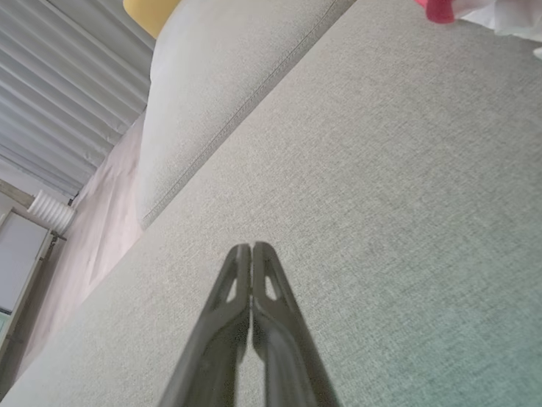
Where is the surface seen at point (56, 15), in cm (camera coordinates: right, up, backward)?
(-180.2, 158.9, -300.0)

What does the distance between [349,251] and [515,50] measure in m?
0.133

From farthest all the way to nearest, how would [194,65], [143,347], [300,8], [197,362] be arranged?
[194,65]
[300,8]
[143,347]
[197,362]

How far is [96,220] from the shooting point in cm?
242.8

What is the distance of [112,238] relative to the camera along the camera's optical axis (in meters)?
1.941

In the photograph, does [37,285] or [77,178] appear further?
[77,178]

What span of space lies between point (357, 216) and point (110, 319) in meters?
0.281

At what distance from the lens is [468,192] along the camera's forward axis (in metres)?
0.167

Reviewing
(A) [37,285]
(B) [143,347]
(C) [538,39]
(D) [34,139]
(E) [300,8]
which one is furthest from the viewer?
(D) [34,139]

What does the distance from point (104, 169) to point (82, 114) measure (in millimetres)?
600

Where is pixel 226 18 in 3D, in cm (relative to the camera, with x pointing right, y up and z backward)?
(-10.4, 43.0, -86.5)

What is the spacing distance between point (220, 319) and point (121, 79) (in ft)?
12.306

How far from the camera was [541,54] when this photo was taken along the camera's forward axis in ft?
0.566

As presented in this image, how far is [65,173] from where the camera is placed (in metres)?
3.658

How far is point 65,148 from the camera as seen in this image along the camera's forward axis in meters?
3.545

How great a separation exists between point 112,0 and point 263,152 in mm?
3470

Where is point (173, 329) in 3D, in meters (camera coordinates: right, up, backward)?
(-0.072, -0.093, -0.259)

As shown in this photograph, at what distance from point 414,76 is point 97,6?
3588 millimetres

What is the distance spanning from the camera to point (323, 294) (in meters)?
0.187

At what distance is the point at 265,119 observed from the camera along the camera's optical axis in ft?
1.220

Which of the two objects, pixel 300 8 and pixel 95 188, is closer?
pixel 300 8

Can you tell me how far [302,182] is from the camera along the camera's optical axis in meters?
0.252

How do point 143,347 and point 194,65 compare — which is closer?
point 143,347
